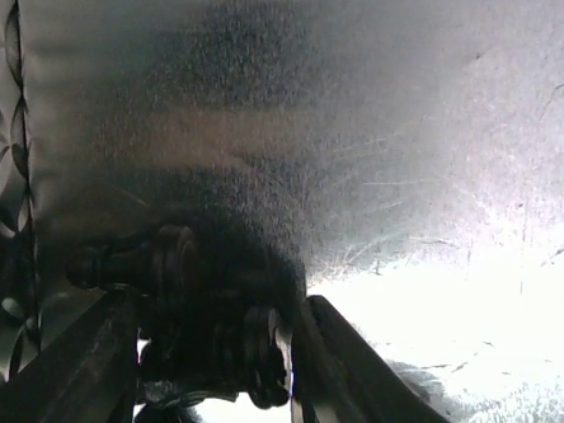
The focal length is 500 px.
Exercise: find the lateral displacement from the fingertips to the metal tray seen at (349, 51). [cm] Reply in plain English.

To be in line with the metal tray, the fingertips should slide 2.3 cm right.

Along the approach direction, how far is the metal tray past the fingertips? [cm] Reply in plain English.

The fingertips would come level with the metal tray after a forward move of 2.0 cm.

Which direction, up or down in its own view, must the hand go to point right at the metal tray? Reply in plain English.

Per the wrist feed, pointing the jaws at the metal tray needs a move up.

